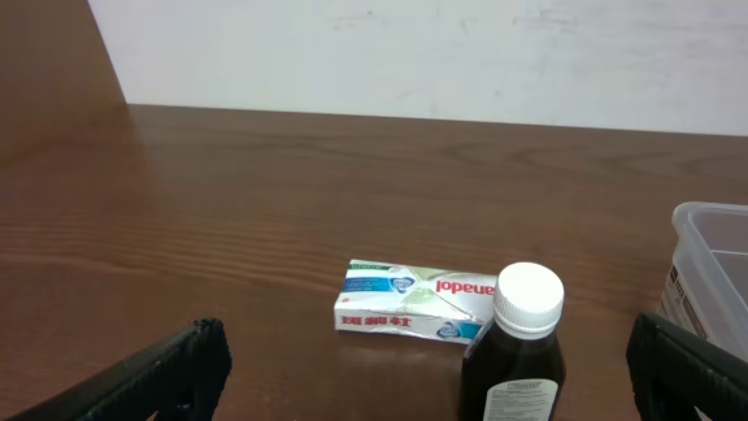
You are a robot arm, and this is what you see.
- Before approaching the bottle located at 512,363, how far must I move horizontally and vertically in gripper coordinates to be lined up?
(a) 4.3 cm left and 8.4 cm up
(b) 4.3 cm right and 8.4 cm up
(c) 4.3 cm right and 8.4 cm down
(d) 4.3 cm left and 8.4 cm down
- c
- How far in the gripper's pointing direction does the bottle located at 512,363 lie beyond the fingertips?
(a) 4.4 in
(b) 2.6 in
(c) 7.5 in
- b
